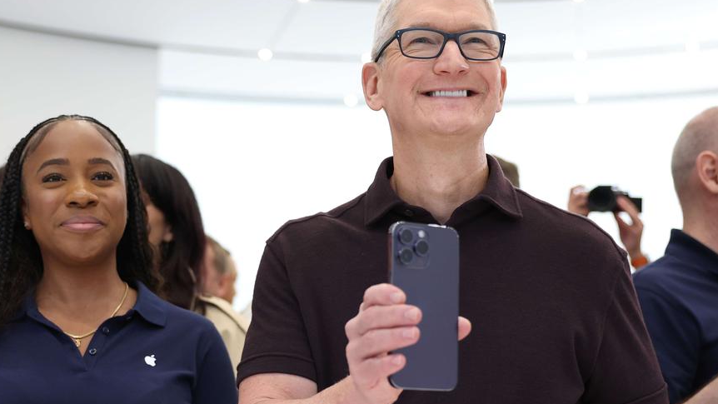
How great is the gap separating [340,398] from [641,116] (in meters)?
9.87

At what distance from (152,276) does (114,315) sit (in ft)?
0.83

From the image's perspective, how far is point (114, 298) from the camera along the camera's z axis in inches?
88.6

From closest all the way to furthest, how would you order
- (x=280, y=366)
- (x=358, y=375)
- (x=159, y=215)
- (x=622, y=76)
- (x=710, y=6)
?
(x=358, y=375) → (x=280, y=366) → (x=159, y=215) → (x=710, y=6) → (x=622, y=76)

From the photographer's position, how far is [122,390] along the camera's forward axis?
2.04 m

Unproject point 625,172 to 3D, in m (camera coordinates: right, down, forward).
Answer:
(2.80, -0.30, 10.63)

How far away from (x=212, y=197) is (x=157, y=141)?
95 centimetres

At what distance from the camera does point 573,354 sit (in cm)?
161

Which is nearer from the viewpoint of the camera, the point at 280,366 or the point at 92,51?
the point at 280,366

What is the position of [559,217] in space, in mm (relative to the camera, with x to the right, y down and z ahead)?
(344, 28, 1731)

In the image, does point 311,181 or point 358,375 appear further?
point 311,181

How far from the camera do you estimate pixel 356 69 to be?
383 inches

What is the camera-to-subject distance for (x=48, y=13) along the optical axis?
8.34 m

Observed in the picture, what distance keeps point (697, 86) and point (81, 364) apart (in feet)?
30.7

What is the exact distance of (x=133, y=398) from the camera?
2032 millimetres

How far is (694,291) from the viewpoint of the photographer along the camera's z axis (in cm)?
247

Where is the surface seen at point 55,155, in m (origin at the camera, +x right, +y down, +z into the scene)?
(-0.70, -0.11, 2.25)

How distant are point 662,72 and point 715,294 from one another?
779cm

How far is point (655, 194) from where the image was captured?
34.1 ft

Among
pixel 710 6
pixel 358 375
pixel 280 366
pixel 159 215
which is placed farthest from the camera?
pixel 710 6

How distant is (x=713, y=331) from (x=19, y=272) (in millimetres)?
1645

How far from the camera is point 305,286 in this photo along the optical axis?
1.64 meters
